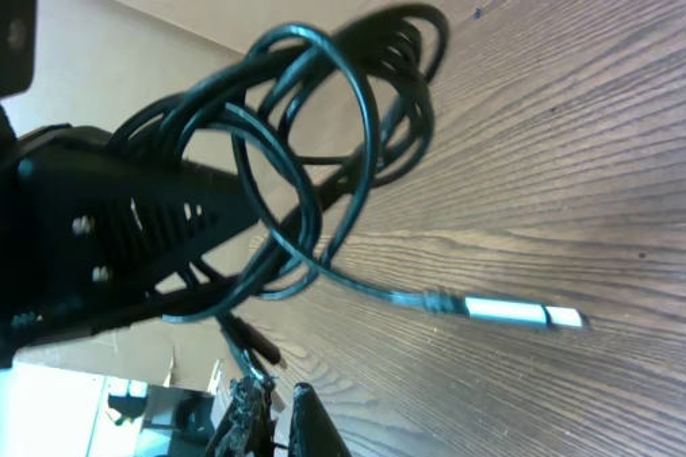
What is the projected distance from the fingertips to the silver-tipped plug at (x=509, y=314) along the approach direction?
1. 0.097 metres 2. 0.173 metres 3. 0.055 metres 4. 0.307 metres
2.
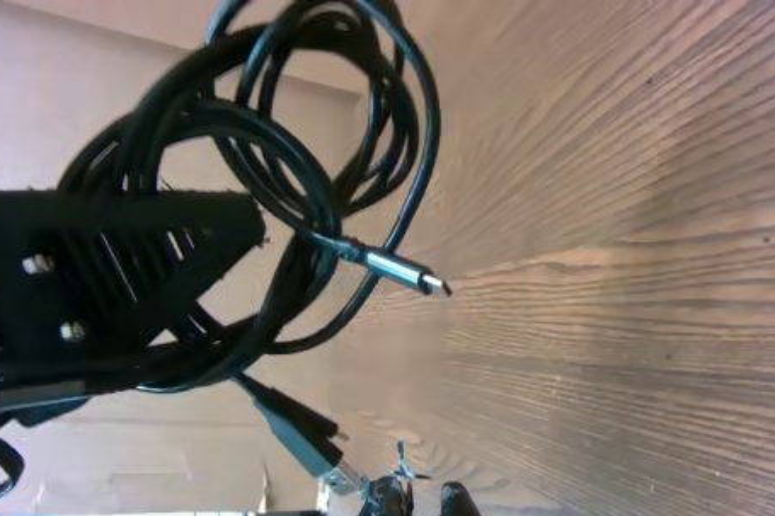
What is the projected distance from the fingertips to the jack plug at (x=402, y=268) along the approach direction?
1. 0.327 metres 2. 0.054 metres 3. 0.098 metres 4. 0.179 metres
3.
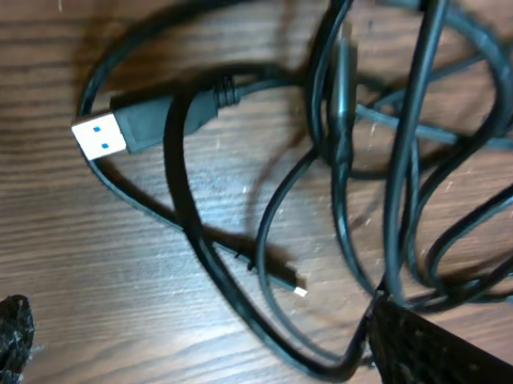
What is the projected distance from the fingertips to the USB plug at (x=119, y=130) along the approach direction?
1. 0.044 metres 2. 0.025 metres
2.
